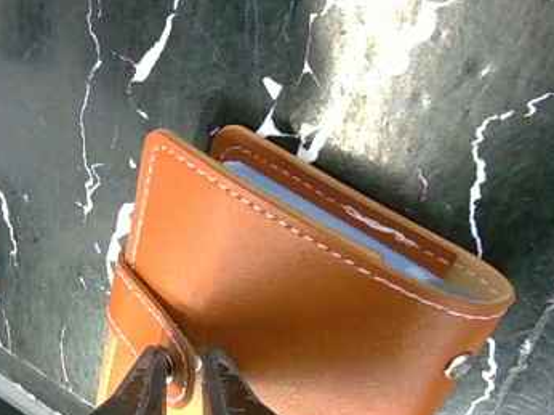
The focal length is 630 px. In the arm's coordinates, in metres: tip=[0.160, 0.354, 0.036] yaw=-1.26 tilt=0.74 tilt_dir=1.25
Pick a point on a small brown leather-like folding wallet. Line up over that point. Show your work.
Small brown leather-like folding wallet: at (349, 314)
Spot straight below the gripper: (186, 367)
Gap right in the image ≈ 0.037 m
Gap up in the image ≈ 0.024 m
Image right, in the arm's axes = (cos(yaw), sin(yaw)) = (cos(-1.26), sin(-1.26)) = (0.306, -0.952)
Image up, in the arm's axes = (-sin(yaw), cos(yaw)) = (0.952, 0.306)
Move = gap right · image right + gap up · image up = 0.037 · (0.306, -0.952) + 0.024 · (0.952, 0.306) = (0.034, -0.028) m
Target = tip + move = (0.160, 0.354) + (0.034, -0.028) = (0.194, 0.326) m
Length of the move = √(0.034² + (-0.028)²) = 0.044 m
Lined up to begin with (within 0.02 m)? 0.044 ≥ 0.02, so no
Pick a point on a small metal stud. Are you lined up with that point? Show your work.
Small metal stud: at (460, 366)
Spot straight below the gripper: (186, 367)
Gap right in the image ≈ 0.058 m
Gap up in the image ≈ 0.017 m
Image right, in the arm's axes = (cos(yaw), sin(yaw)) = (cos(-1.26), sin(-1.26)) = (0.306, -0.952)
Image up, in the arm's axes = (-sin(yaw), cos(yaw)) = (0.952, 0.306)
Move = gap right · image right + gap up · image up = 0.058 · (0.306, -0.952) + 0.017 · (0.952, 0.306) = (0.034, -0.050) m
Target = tip + move = (0.160, 0.354) + (0.034, -0.050) = (0.194, 0.304) m
Length of the move = √(0.034² + (-0.050)²) = 0.060 m
Lined up (within 0.02 m)? 0.060 ≥ 0.02, so no
